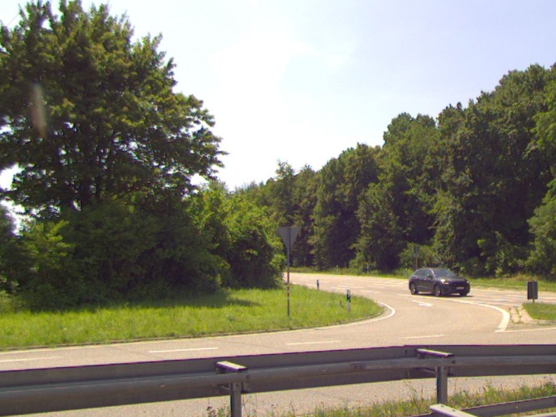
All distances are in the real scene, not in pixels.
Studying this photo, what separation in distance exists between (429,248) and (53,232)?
5994 centimetres

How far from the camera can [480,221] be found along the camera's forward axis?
68.3m

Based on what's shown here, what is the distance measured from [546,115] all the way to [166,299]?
4093cm

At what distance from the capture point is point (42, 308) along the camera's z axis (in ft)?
63.4

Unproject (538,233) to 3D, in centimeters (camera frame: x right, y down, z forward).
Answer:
(2271, 205, 5666)

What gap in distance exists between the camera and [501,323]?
17.4 meters

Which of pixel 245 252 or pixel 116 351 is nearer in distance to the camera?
pixel 116 351

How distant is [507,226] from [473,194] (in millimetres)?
4493

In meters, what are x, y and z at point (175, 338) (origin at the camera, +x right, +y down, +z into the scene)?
(-2.19, 2.74, 14.76)

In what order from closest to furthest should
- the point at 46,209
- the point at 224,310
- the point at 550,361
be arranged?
the point at 550,361
the point at 224,310
the point at 46,209

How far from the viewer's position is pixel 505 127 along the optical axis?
6224 centimetres

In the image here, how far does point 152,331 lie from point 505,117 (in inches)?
2172

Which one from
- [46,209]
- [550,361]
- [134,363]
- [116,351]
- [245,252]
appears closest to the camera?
[550,361]

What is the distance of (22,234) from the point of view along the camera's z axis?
22.6 meters

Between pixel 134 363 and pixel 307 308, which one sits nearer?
pixel 134 363

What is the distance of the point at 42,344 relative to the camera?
45.6 feet

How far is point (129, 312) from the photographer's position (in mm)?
19133

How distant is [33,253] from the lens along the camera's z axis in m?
21.8

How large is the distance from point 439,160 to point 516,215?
45.7 ft

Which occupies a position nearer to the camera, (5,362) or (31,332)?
(5,362)

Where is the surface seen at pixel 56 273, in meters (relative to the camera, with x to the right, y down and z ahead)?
(-7.15, 2.05, 22.57)

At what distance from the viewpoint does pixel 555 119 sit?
5224 centimetres

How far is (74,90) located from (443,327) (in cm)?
1848
